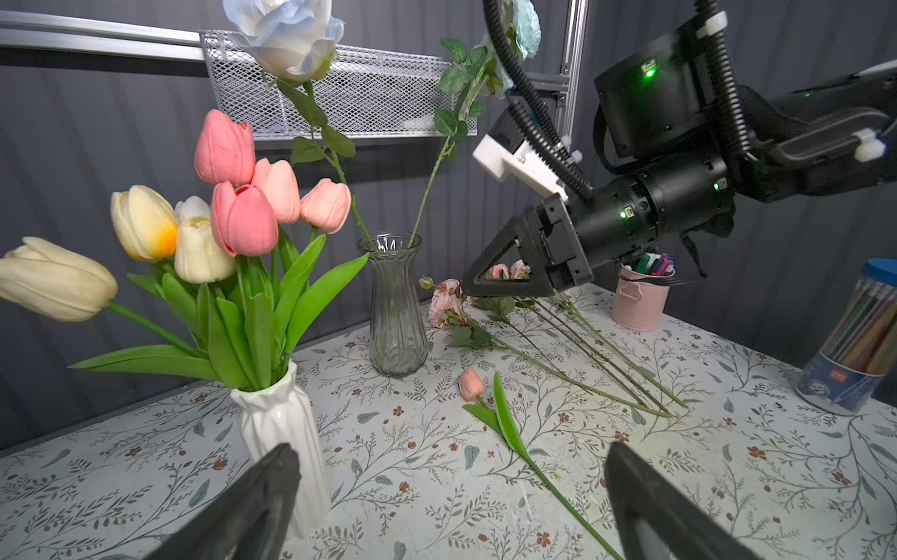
Prompt: If the stem at pixel column 117, row 308 had to go to where the white vase at pixel column 278, row 418 is, what would the move be in the camera's left/right, up/down and forward/back directions? Give it in inches.
Response: Right by 2.3 inches, down by 3.7 inches, forward by 3.0 inches

Prompt: quick one: does the pale blue rose at pixel column 291, row 31 move right or left to get to the stem at pixel column 117, row 308?
Response: Left

Prompt: In this photo, is the pink tulip at pixel column 225, row 148 on the right or the left side of the gripper?
Response: Left

